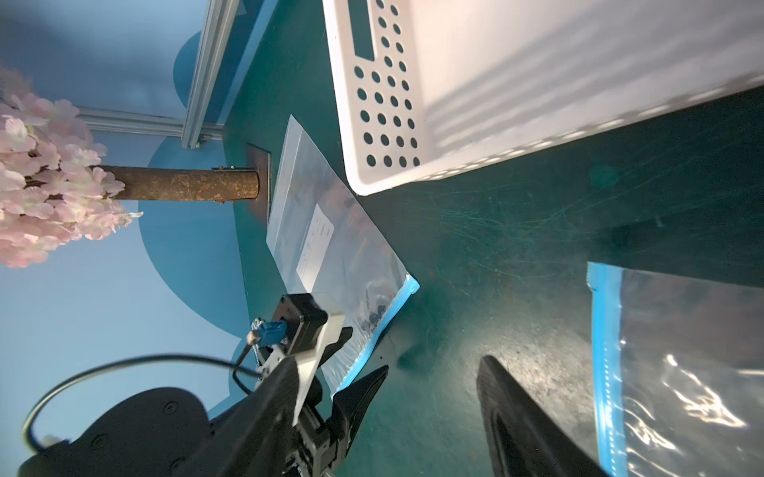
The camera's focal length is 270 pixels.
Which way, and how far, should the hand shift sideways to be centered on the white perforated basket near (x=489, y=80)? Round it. right 7cm
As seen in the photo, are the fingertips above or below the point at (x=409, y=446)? above
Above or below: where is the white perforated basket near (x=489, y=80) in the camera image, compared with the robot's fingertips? above
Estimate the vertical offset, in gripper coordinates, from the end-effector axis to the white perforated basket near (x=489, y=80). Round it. up 9cm
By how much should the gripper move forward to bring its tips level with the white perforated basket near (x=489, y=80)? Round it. 15cm
